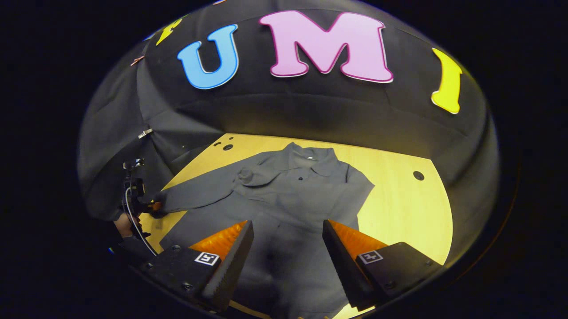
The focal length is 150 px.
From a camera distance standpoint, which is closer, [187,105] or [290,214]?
[290,214]

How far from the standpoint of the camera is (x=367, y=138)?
1.609ft

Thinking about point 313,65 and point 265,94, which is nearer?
point 313,65

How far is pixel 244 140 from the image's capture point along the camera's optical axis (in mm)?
726

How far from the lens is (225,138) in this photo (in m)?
0.792

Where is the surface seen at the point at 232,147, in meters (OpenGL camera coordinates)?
(-0.269, 0.090, -0.683)

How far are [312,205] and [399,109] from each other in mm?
443

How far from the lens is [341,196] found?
1.202 feet

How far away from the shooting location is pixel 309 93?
40.2 centimetres

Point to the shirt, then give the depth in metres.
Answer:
(293, 195), 0.394 metres

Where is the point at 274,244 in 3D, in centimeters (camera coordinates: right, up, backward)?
(-2.5, -21.6, -28.3)

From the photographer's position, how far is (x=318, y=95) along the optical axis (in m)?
0.398

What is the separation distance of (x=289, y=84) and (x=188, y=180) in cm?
56.7

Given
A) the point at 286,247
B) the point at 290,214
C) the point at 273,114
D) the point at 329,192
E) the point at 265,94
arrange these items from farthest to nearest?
the point at 273,114 > the point at 265,94 > the point at 329,192 > the point at 290,214 > the point at 286,247

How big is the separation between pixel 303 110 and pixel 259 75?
8.41 inches

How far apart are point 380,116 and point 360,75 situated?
0.178 metres

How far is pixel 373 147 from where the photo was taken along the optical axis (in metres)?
0.514

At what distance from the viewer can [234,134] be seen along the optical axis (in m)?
0.800
